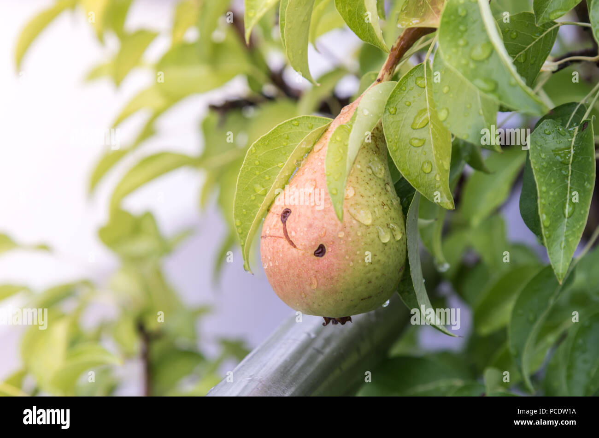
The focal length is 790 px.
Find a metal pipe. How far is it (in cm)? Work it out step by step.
Location: (317, 356)
Edges: (207, 393), (408, 320)
Apparent size = √((408 - 207)² + (393 - 320)²) = 214 px
Real size ≈ 11.0 cm
Depth = focal length · real size / apparent size = 790 · 11.0 / 214 = 40.6 cm
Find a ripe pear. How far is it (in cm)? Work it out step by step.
Location: (333, 244)
Edges: (319, 314), (357, 100)
Apparent size = √((357 - 319)² + (314 - 100)²) = 217 px
Real size ≈ 8.8 cm
Depth = focal length · real size / apparent size = 790 · 8.8 / 217 = 32.0 cm
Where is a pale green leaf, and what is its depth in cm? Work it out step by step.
Location: (271, 172)
Edges: (244, 266), (304, 115)
Apparent size = √((304 - 244)² + (266 - 115)²) = 162 px
Real size ≈ 7.0 cm
Depth = focal length · real size / apparent size = 790 · 7.0 / 162 = 34.1 cm
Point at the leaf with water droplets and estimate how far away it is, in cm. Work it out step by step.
Location: (563, 186)
Edges: (560, 280), (564, 127)
Apparent size = √((564 - 560)² + (280 - 127)²) = 153 px
Real size ≈ 6.5 cm
Depth = focal length · real size / apparent size = 790 · 6.5 / 153 = 33.6 cm
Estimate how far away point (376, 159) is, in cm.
34.0
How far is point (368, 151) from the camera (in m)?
0.338
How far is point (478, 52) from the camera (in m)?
0.289
